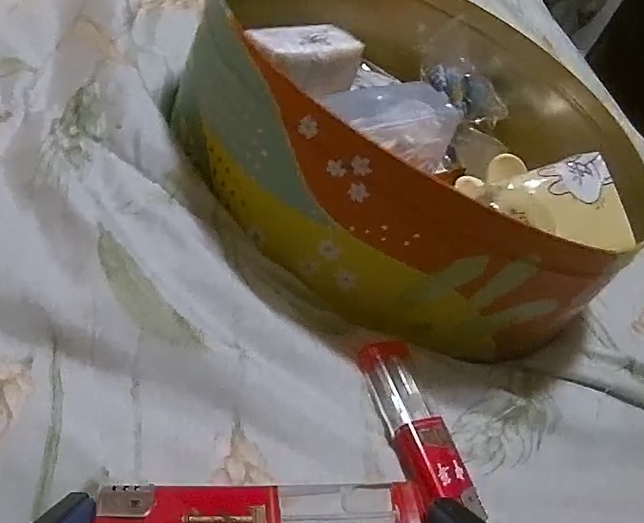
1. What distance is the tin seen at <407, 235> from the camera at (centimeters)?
About 24.3 cm.
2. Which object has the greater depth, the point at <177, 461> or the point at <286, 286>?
The point at <286, 286>.
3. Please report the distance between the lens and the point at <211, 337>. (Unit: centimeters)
About 22.8 cm.
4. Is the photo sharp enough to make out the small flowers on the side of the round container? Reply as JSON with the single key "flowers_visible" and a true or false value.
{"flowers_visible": true}
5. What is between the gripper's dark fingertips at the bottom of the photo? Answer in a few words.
A red-and-clear plastic object
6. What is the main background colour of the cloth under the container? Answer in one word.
White
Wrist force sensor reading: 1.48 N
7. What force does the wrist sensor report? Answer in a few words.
1.48 N
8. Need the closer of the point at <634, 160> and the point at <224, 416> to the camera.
The point at <224, 416>.
